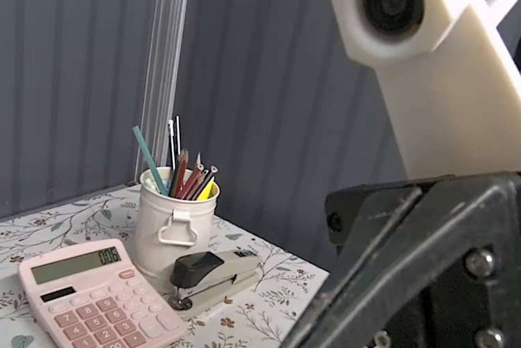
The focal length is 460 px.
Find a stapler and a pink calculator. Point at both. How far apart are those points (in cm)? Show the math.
Stapler: pixel (208, 276), depth ≈ 52.2 cm
Pink calculator: pixel (102, 313), depth ≈ 45.8 cm
Offset across the image ≈ 10.2 cm
Depth offset = 52.2 − 45.8 = 6.4 cm
Total distance = √(offset across the image² + depth offset²) = √(10.2² + 6.4²) = 12.0 cm
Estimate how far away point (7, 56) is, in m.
0.57
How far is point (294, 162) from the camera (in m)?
0.73
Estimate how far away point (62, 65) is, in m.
0.64
